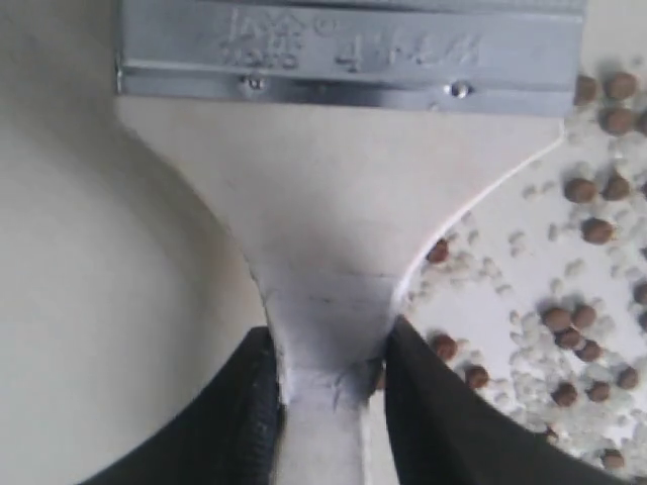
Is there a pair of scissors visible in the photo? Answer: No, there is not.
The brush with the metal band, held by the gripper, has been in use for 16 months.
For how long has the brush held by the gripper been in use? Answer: The brush has been in use for 16 months.
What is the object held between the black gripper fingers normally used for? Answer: Brushing or spreading, such as painting
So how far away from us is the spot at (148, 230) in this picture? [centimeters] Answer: 13.6
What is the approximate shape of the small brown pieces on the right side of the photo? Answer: Round
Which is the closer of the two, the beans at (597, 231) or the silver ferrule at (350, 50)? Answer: silver ferrule
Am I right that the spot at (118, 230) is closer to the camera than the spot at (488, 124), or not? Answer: No.
